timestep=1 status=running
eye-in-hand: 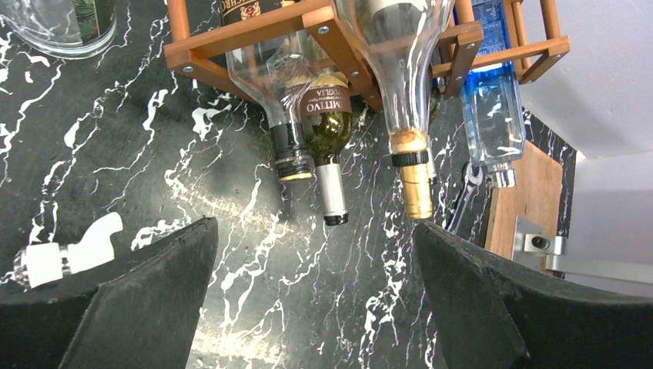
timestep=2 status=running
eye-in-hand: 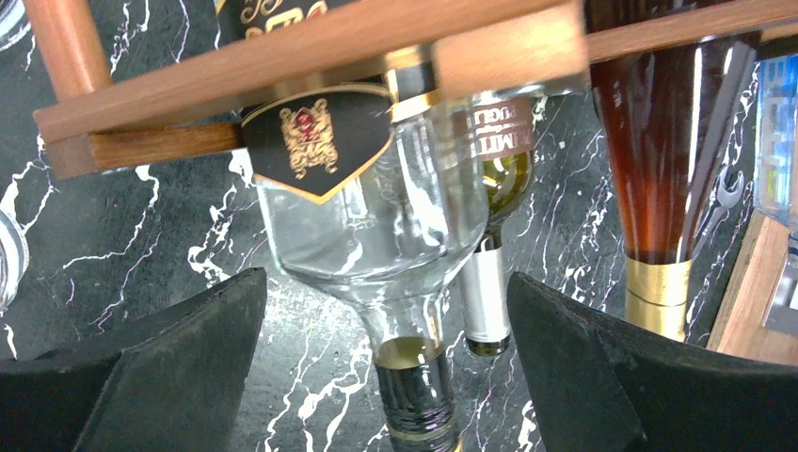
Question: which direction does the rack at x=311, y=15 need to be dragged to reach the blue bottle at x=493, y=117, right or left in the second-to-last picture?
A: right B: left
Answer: A: right

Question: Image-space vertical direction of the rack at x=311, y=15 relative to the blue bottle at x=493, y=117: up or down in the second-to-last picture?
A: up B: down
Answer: A: up

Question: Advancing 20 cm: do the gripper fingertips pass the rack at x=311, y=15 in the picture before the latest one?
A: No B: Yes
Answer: B: Yes

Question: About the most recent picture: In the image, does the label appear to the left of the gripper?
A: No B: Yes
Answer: B: Yes

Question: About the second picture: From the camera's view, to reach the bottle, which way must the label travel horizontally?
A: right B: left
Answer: A: right

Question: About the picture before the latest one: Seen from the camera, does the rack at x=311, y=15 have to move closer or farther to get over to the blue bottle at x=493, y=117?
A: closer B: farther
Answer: B: farther

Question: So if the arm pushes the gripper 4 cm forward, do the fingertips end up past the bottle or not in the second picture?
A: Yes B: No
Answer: B: No

